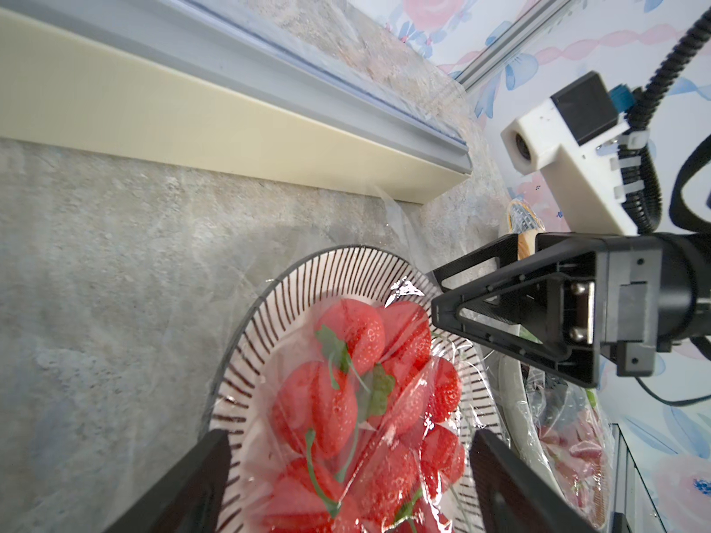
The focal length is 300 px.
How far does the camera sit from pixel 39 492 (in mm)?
92

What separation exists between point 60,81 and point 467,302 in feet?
0.619

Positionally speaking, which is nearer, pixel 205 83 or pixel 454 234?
pixel 205 83

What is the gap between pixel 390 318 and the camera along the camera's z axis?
0.179m

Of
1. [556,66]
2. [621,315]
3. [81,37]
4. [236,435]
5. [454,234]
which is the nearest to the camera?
[81,37]

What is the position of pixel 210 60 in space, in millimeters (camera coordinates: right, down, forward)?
(-58, -76, 119)

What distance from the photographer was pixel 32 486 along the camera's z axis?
9.2 centimetres

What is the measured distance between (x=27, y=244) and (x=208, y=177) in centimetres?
8.2

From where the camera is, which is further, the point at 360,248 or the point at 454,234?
the point at 454,234

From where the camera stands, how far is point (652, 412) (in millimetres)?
548

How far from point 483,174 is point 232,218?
0.484 metres

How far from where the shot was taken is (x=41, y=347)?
0.339ft

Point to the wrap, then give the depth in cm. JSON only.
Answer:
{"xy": [393, 406], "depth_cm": 14.7}

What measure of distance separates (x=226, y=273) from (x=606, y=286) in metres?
0.184

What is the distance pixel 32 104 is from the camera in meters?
0.105

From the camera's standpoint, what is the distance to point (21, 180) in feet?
0.378

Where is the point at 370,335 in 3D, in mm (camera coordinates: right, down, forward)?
(7, 34, 154)

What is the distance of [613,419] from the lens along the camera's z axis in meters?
0.588

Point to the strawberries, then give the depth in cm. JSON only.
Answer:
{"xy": [338, 392], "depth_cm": 13.3}
